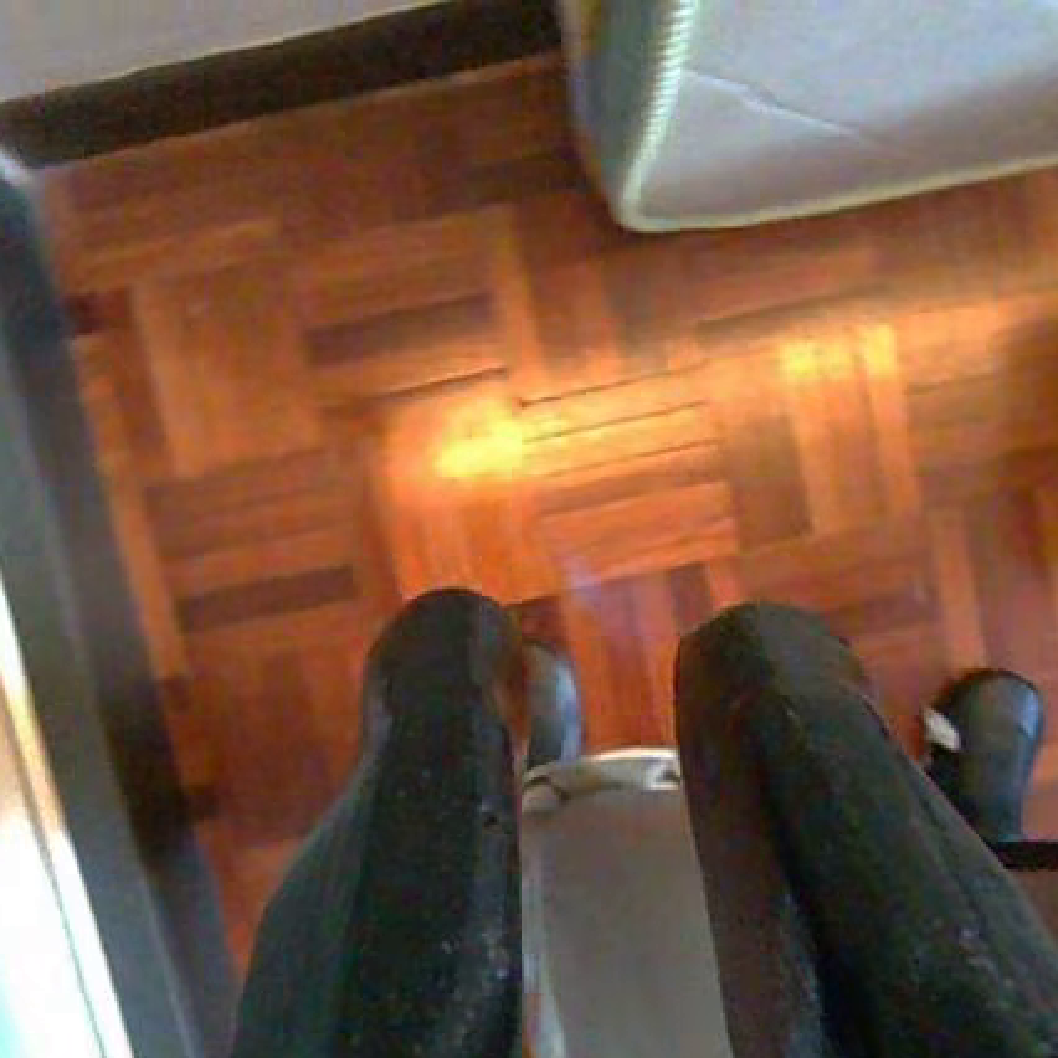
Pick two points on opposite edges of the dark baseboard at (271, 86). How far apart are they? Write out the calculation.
Actual span ≈ 4.2 cm
Endpoints: (263, 48), (278, 113)
Span in the image = sqrt((278 - 263)^2 + (113 - 48)^2) = 67 px
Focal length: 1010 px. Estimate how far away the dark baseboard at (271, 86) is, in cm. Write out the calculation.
Distance from the camera = focal length * actual span / span in the image = 1010 * 4.2 / 67 = 63.3 cm
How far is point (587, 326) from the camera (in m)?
0.657
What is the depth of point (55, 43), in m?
0.556
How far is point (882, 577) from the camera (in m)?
0.683
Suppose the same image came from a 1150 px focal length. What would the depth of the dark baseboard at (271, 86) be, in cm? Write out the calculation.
Distance from the camera = focal length * actual span / span in the image = 1150 * 4.2 / 67 = 72.1 cm
